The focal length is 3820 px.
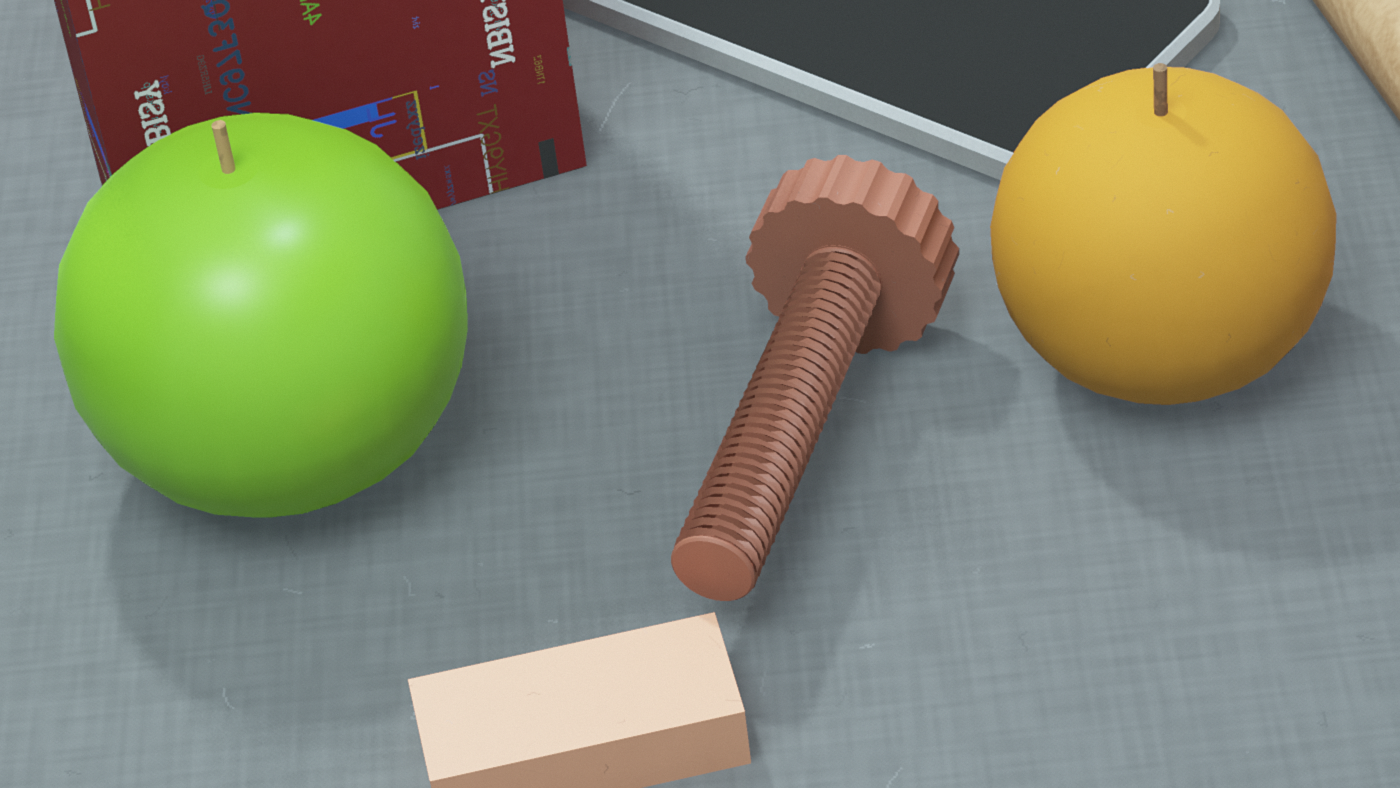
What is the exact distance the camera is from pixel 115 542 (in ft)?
2.334

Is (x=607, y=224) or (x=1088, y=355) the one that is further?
(x=607, y=224)

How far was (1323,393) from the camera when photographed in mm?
711

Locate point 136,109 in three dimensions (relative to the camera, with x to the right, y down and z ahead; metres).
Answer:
(-0.108, -0.055, 0.734)

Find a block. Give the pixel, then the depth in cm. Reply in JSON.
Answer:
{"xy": [587, 713], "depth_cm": 65.0}

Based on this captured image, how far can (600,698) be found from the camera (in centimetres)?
65.3

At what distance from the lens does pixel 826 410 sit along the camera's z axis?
69.2cm

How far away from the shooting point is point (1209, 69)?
78.5cm

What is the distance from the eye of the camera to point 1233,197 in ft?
2.211

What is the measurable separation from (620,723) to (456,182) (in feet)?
0.529

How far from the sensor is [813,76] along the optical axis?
0.782 metres

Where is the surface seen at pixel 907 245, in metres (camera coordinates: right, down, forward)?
(0.038, -0.027, 0.708)

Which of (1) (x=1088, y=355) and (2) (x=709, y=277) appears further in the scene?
(2) (x=709, y=277)

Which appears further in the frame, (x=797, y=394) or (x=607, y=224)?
(x=607, y=224)

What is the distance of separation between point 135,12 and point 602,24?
0.128 m

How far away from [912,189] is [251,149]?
12.4cm

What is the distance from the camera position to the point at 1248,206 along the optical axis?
26.56 inches

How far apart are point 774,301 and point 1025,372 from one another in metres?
0.050
